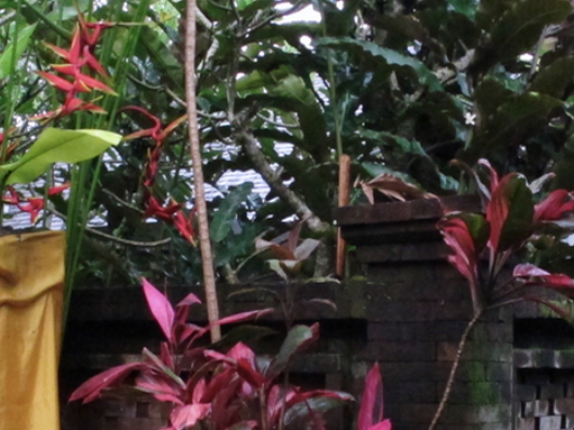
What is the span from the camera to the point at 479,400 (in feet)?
11.5

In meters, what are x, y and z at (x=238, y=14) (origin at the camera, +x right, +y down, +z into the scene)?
(-0.20, -0.83, 5.00)

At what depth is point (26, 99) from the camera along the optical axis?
17.7ft

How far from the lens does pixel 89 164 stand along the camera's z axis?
4.73 m

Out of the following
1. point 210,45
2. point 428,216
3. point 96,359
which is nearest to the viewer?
point 428,216

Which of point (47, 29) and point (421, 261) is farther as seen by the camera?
point (47, 29)

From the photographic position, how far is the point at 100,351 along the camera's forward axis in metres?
4.29

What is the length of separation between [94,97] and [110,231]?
150cm

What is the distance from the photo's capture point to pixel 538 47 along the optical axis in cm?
506

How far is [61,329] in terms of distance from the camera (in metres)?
4.08

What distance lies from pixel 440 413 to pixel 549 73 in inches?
70.3

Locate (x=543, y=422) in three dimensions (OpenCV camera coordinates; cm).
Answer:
(91, 74, 417)

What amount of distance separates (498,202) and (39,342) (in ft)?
5.26

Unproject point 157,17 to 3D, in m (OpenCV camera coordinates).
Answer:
(-0.70, -1.07, 6.57)

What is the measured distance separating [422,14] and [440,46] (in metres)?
0.16

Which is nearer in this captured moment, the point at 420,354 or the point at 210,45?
the point at 420,354

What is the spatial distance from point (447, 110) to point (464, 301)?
4.74 ft

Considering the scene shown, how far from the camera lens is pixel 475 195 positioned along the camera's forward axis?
3.60m

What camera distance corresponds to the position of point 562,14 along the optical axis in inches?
182

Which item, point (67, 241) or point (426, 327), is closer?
point (426, 327)

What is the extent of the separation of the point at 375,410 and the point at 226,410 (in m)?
0.44

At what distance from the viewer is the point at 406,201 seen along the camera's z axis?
3.50m

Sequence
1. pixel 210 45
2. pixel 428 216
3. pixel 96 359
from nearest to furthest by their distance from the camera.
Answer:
pixel 428 216, pixel 96 359, pixel 210 45
